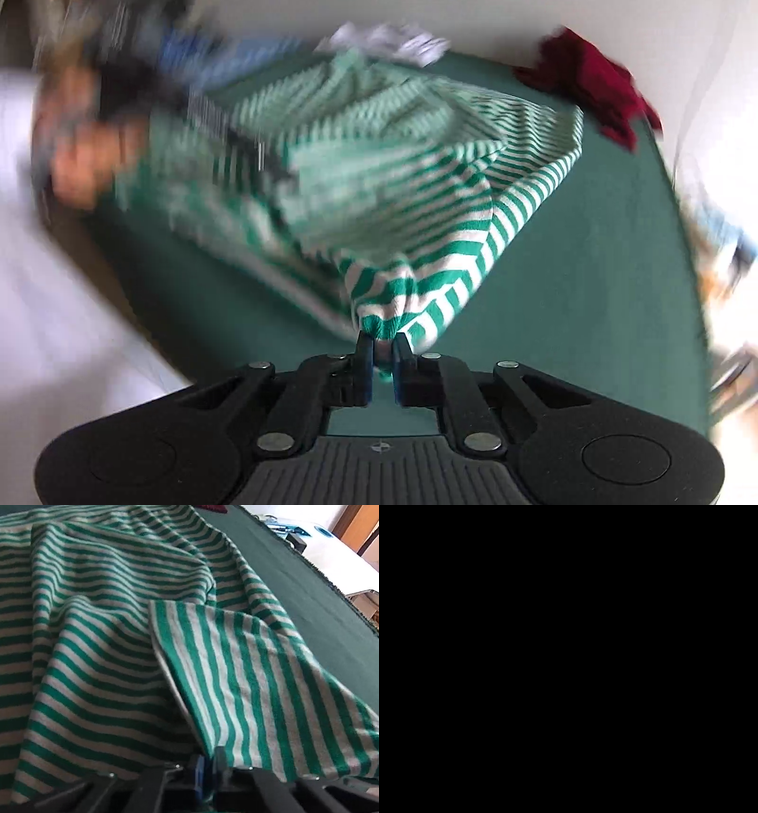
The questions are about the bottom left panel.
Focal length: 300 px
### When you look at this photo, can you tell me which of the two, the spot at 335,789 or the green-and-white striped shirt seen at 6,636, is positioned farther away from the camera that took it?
The green-and-white striped shirt seen at 6,636

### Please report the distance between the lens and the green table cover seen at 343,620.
~39.5 cm

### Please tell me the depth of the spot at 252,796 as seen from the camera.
~9.0 cm

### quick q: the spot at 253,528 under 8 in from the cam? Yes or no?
No

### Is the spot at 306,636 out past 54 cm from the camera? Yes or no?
No

